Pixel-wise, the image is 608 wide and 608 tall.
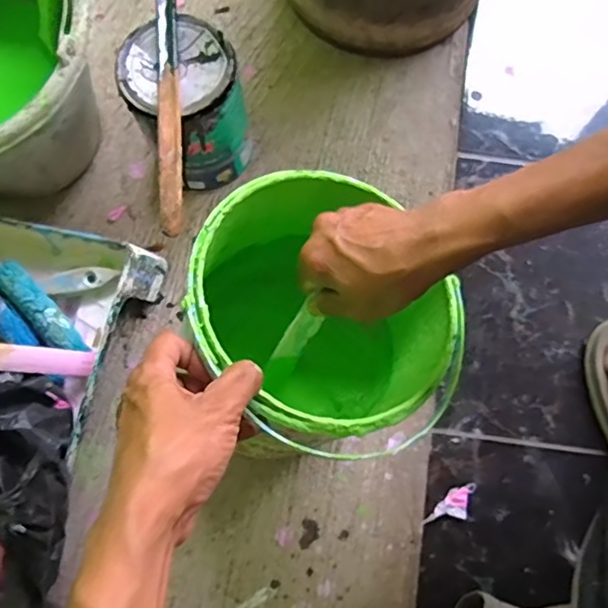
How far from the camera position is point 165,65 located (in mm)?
497

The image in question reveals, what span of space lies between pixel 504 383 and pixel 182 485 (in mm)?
398

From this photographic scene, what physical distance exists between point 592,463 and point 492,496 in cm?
10.4

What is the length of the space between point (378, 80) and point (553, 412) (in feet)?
1.345

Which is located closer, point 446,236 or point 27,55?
point 446,236

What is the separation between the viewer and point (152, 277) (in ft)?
1.889

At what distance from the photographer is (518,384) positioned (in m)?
0.561

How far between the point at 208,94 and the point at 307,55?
8.62 inches

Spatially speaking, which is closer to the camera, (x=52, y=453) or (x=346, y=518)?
(x=52, y=453)

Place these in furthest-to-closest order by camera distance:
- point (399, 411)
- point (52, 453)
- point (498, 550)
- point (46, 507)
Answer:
1. point (498, 550)
2. point (52, 453)
3. point (46, 507)
4. point (399, 411)

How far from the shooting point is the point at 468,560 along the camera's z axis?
20.39 inches

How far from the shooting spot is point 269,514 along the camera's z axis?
1.750 feet

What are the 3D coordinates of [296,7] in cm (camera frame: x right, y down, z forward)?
(-0.8, -34.0, 68.0)

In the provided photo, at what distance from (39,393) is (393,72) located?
0.502 metres

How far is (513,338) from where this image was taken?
0.576m

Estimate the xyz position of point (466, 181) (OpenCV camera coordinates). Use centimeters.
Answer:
(17.8, -13.2, 62.4)

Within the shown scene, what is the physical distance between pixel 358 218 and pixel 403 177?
0.288 metres

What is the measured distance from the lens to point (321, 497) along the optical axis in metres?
0.536

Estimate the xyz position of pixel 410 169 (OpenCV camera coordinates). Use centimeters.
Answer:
(11.8, -14.7, 63.2)

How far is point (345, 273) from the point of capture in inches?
13.75

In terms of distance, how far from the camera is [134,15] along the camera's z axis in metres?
0.687

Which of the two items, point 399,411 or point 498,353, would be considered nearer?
point 399,411

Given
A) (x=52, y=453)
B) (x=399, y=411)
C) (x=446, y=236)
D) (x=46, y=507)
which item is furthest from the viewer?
(x=52, y=453)
